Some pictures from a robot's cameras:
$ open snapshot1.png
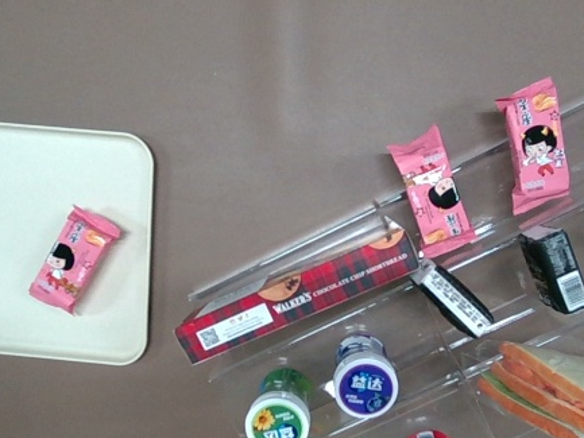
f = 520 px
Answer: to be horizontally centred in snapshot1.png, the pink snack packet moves right.
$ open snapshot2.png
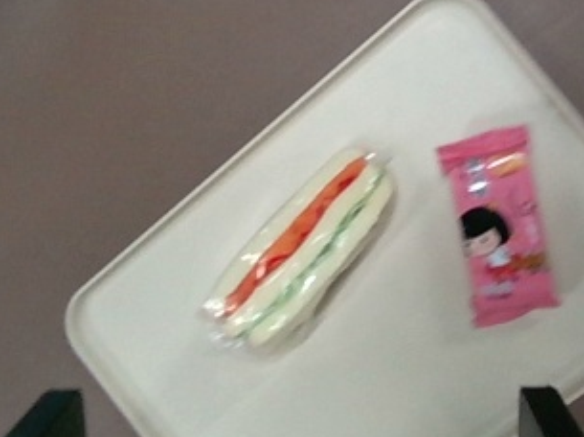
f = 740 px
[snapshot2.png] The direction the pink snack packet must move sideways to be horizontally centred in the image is left.
